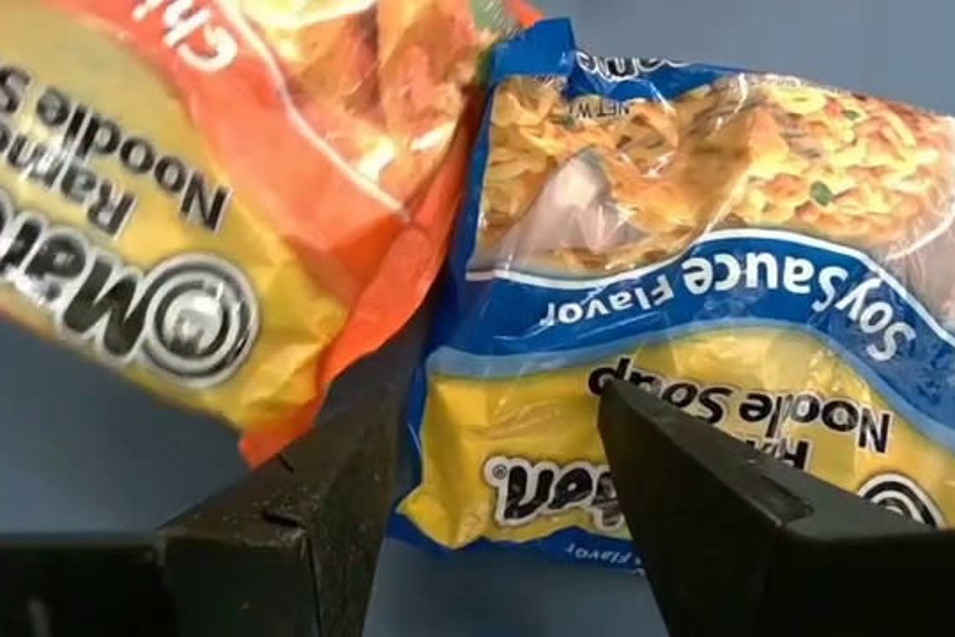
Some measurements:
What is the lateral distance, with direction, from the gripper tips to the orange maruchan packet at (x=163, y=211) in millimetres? 62 to the left
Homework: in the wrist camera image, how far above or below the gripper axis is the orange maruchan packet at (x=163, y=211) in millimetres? 37 up
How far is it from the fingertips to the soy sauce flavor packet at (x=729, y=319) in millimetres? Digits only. 43
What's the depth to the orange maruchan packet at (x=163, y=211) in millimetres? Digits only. 100
